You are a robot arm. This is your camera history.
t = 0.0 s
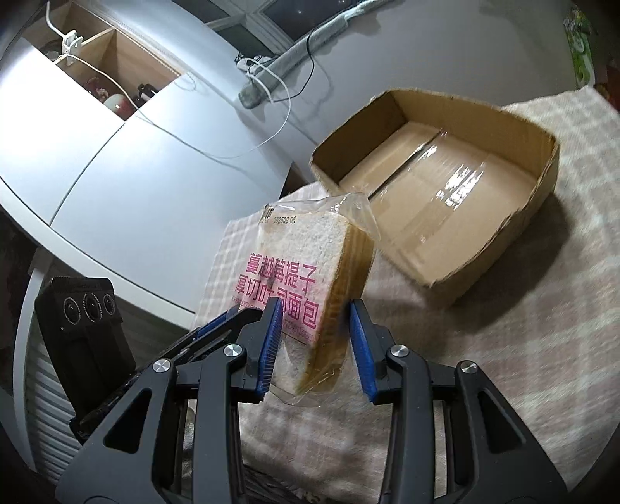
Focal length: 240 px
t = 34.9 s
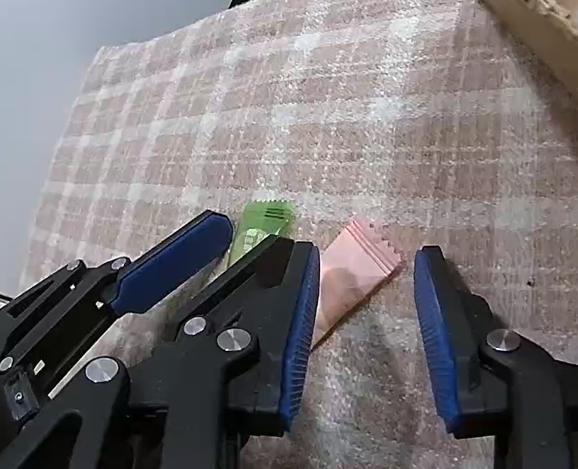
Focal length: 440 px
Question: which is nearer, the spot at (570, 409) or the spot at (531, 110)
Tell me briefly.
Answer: Going with the spot at (570, 409).

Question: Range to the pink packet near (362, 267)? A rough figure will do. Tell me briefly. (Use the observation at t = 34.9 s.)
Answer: It's roughly 0.14 meters from the lens.

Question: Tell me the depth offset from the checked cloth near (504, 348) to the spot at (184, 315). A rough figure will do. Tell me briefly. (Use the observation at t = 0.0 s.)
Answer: Approximately 0.34 meters.

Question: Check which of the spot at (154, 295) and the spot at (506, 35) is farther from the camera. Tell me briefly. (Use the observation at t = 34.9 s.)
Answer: That would be the spot at (154, 295).

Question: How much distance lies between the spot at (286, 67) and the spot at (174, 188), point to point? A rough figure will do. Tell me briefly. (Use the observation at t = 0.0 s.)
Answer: Somewhere around 0.45 meters.

